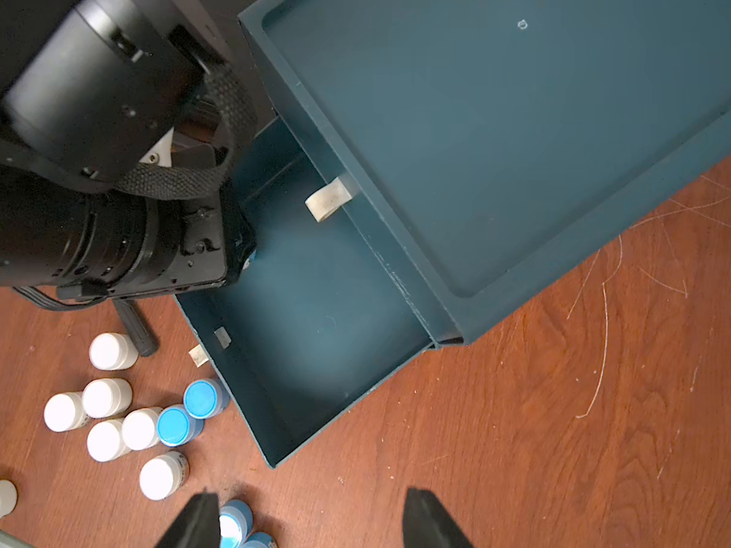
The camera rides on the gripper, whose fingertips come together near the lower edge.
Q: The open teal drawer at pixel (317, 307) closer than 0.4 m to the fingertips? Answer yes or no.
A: yes
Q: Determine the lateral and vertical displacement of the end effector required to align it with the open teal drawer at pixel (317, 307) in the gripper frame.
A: 0.003 m left; 0.075 m down
